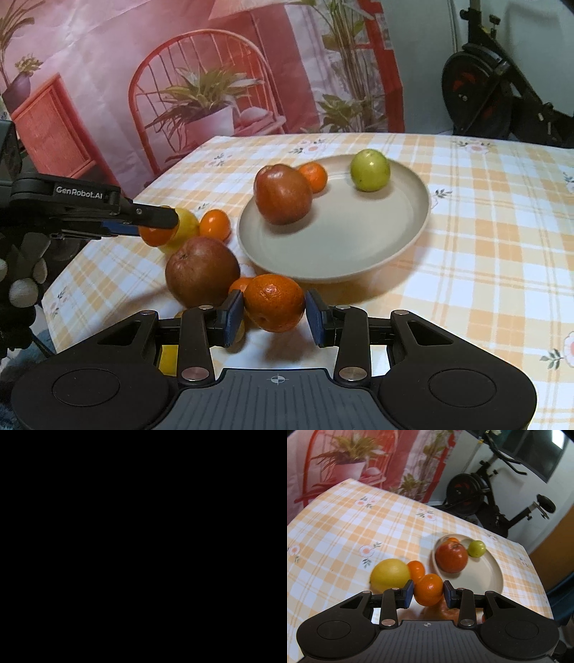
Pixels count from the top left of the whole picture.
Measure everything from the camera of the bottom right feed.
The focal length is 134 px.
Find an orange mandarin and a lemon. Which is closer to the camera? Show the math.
Orange mandarin: pixel (429, 590), depth ≈ 13.7 cm
Lemon: pixel (390, 572), depth ≈ 18.3 cm
Comparison: 13.7 < 18.3
Closer to the camera: orange mandarin
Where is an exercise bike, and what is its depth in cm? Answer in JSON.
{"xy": [475, 498], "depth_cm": 121.3}
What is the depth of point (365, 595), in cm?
8.9
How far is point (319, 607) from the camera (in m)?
0.143
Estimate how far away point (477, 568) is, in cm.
32.4
